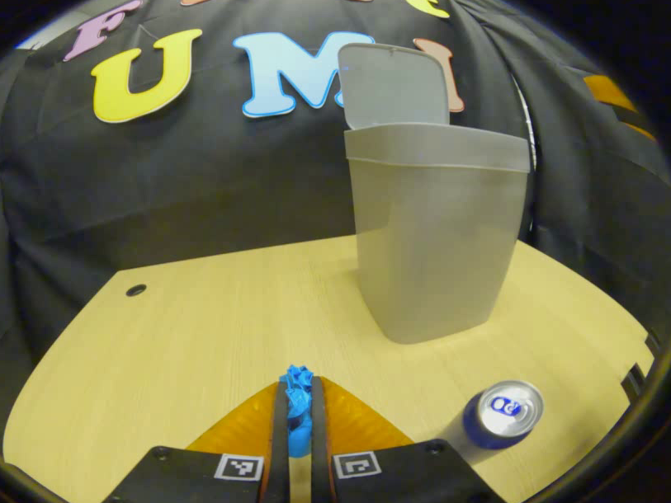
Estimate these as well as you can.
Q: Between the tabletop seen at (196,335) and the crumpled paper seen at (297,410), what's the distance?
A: 0.346 m
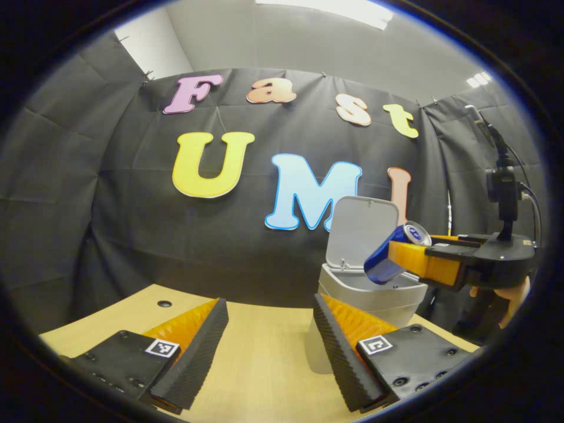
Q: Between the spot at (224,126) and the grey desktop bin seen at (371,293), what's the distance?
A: 0.883 m
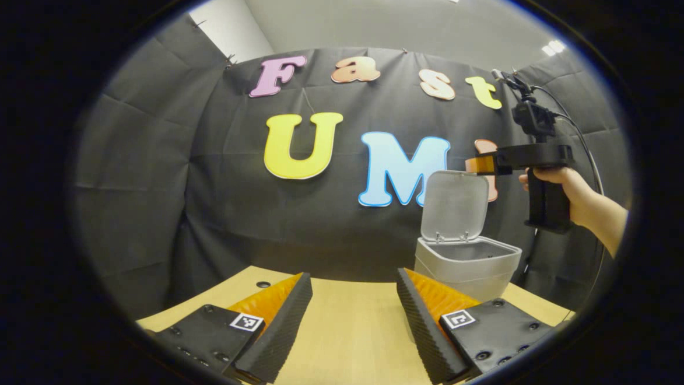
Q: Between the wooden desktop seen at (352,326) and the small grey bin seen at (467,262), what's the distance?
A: 0.388 m
